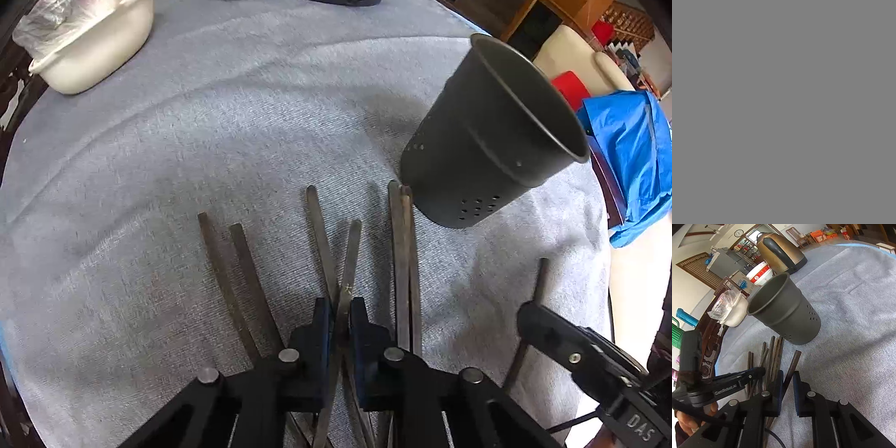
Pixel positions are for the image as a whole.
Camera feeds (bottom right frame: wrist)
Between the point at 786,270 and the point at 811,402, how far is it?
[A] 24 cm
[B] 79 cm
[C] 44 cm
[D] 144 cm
C
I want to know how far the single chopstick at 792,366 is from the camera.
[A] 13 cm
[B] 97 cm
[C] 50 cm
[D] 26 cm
A
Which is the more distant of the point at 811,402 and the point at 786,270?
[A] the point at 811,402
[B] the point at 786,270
B
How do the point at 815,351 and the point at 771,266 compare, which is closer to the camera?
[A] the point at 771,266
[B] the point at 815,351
B
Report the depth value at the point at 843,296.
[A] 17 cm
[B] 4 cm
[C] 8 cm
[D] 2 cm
A
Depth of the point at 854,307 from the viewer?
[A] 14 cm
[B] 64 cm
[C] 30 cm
A
